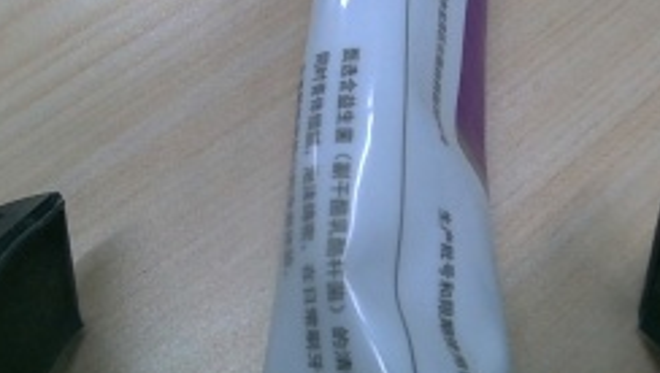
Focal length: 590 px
[request] In terms of depth, which comes first from the camera: pixel column 623, row 241 or pixel column 504, row 6?
[A] pixel column 623, row 241 [B] pixel column 504, row 6
[reply] [A] pixel column 623, row 241
[request] What's the distance from my viewpoint to pixel column 301, row 39?
[A] 182mm [B] 127mm
[reply] [B] 127mm
[request] Quick one: pixel column 196, row 63 nearer the lens than pixel column 393, row 20?
[A] Yes [B] No
[reply] [B] No
